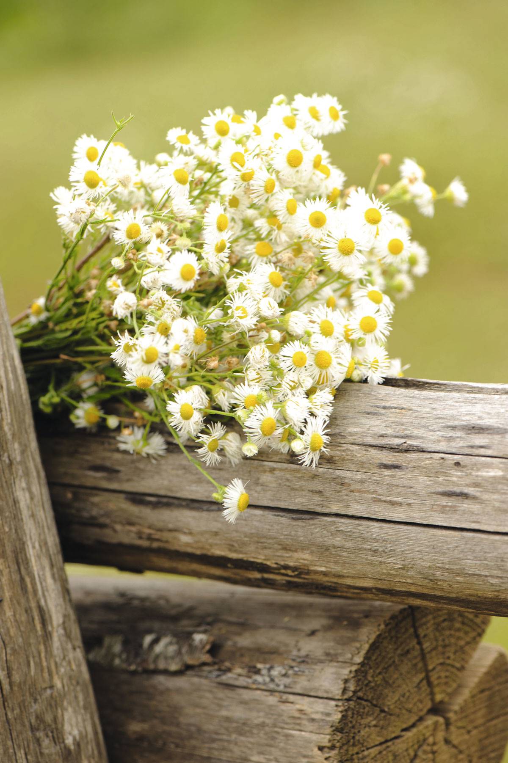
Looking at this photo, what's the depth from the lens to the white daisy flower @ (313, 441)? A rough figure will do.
It's about 15 inches away.
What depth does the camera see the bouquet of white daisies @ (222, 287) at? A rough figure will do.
The depth is 17 inches.
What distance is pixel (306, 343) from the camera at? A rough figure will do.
Somewhere near 16 inches.
